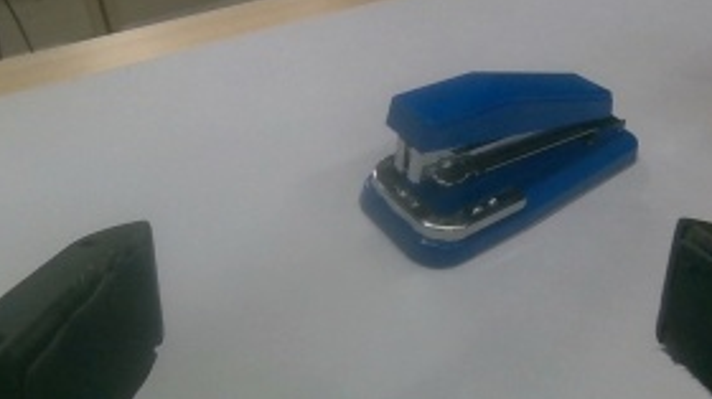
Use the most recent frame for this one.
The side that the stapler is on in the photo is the right.
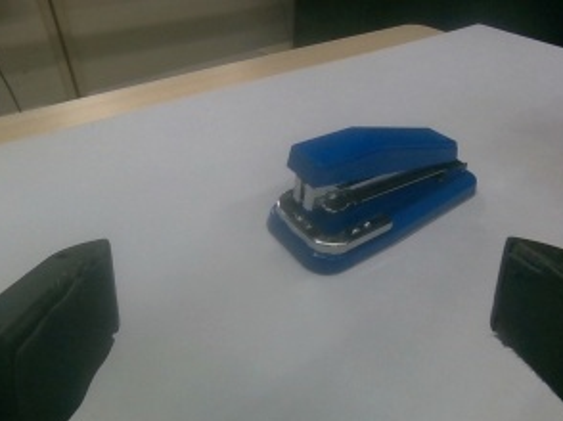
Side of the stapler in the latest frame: right.
